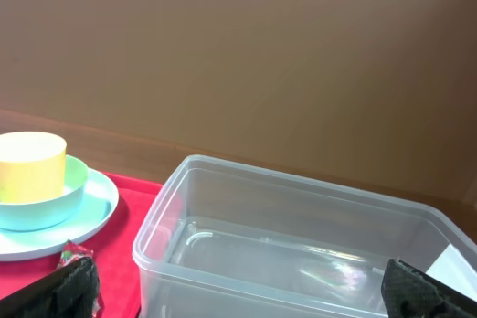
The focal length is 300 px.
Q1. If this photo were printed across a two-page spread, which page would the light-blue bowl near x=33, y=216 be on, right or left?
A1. left

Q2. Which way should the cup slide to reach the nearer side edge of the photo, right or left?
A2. left

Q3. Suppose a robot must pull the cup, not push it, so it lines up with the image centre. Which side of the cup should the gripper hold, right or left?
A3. right

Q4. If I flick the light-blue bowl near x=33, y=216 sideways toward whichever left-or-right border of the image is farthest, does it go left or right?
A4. right

